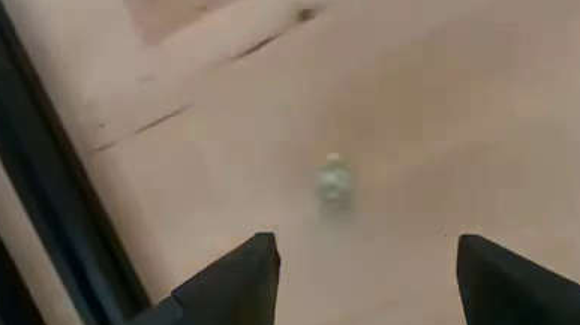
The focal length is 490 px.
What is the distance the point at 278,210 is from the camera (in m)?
0.197

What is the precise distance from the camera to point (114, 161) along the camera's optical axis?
0.210 m

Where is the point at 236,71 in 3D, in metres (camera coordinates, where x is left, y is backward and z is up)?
(0.021, -0.194, 0.036)

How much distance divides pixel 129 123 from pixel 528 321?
17.4cm

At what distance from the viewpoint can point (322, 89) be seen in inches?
7.35

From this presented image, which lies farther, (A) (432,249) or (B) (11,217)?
(B) (11,217)

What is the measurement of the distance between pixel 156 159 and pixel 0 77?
0.071m

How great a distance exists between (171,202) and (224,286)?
13.5 cm

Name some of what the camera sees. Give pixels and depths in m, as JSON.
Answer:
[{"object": "tabletop", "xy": [567, 81], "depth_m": 0.166}]

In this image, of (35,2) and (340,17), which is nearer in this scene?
(340,17)

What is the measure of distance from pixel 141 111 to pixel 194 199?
0.042 metres

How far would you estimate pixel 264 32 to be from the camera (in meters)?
0.189

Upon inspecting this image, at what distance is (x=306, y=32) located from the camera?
185 millimetres

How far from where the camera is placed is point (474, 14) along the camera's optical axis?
17.1 centimetres

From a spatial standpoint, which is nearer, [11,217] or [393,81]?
[393,81]

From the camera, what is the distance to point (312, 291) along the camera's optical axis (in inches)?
7.78

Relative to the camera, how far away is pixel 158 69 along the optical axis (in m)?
0.201

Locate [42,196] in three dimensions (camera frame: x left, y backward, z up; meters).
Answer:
(0.101, -0.208, -0.014)
